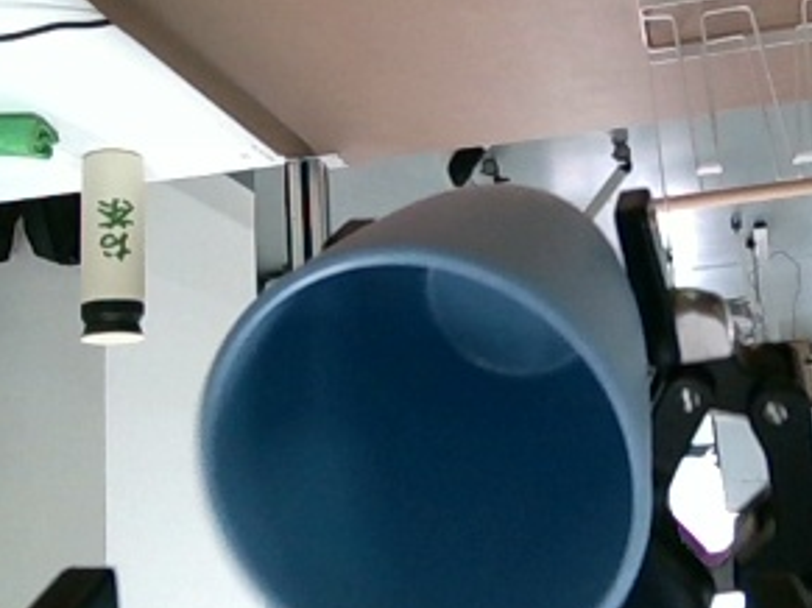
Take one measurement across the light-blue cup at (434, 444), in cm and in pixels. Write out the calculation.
True size: about 6.8 cm
Edges: (205, 455), (648, 434)
Apparent size = sqrt((648 - 205)^2 + (455 - 434)^2) = 443 px
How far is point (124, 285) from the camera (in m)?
1.201
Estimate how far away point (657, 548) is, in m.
0.322
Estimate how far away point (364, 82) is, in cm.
107.7
